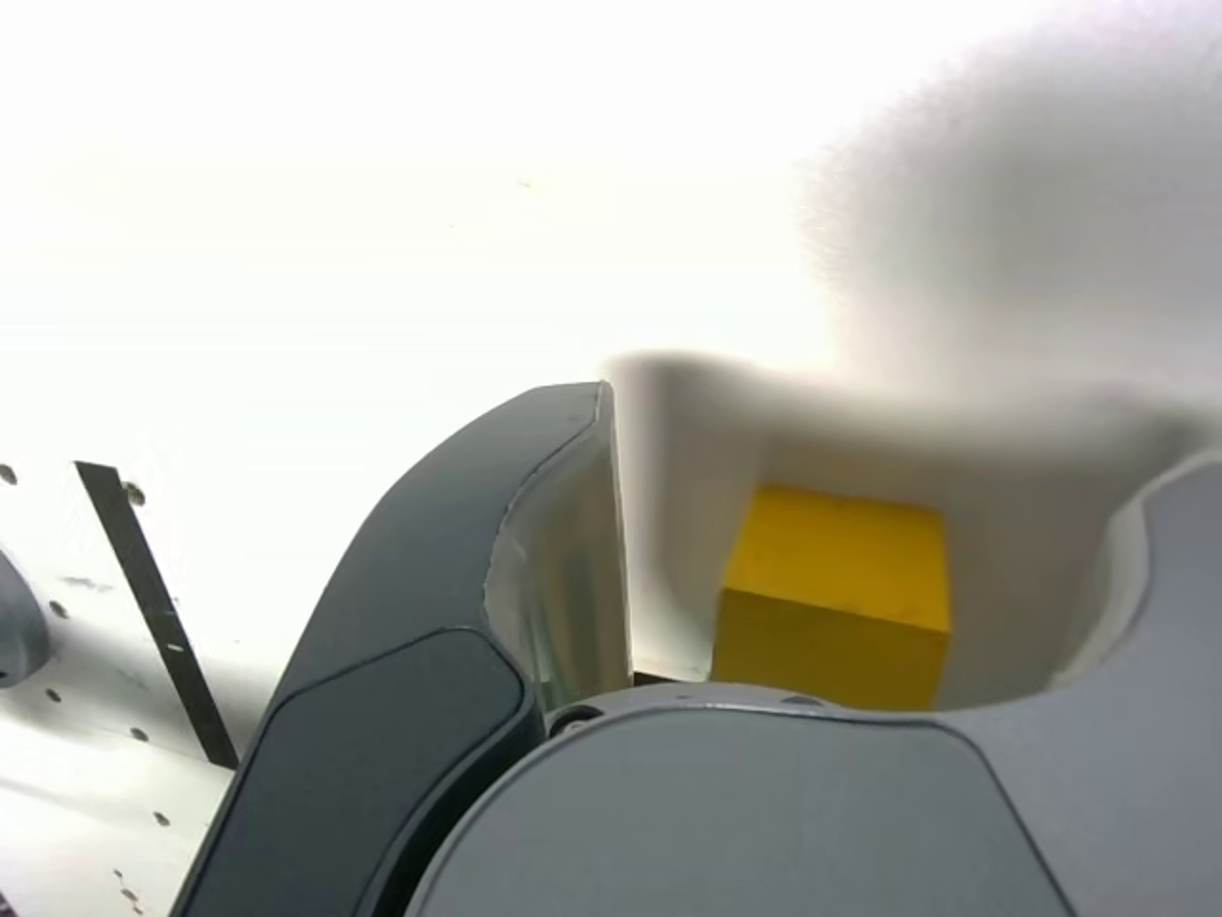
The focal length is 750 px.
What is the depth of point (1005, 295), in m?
0.14
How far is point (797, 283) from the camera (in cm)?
14.7
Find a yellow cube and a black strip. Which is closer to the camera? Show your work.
Yellow cube: pixel (833, 612), depth ≈ 13.0 cm
Black strip: pixel (100, 478), depth ≈ 25.5 cm
Comparison: 13.0 < 25.5
Closer: yellow cube
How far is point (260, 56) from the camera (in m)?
0.16
